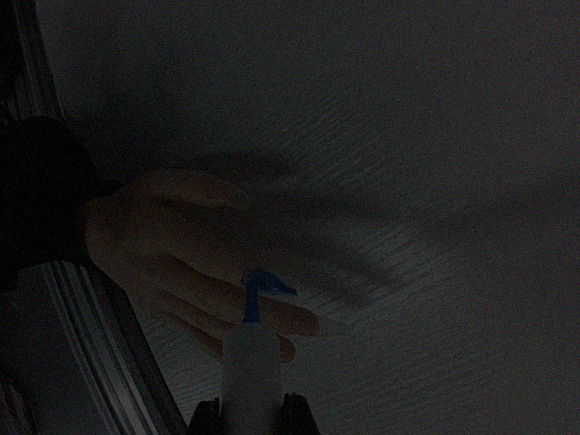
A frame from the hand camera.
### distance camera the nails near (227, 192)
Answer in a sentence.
From the look of it, the nails near (227, 192) are 198 millimetres from the camera.

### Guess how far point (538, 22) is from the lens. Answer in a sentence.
Point (538, 22) is at a depth of 146 millimetres.

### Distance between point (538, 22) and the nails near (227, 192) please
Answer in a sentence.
The 3D distance between point (538, 22) and the nails near (227, 192) comes to 165 millimetres.

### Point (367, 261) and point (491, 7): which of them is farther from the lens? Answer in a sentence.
Seen from the camera, of point (367, 261) and point (491, 7) the further one is point (367, 261).

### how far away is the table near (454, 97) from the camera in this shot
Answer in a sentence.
In camera coordinates, the table near (454, 97) has a depth of 172 millimetres.

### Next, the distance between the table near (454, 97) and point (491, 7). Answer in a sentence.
Measured point to point, the table near (454, 97) and point (491, 7) are 46 millimetres apart.

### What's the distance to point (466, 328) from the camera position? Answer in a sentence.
Seen from the camera, point (466, 328) lies at a depth of 181 millimetres.

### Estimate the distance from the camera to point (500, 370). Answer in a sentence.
From the look of it, point (500, 370) is 172 millimetres from the camera.

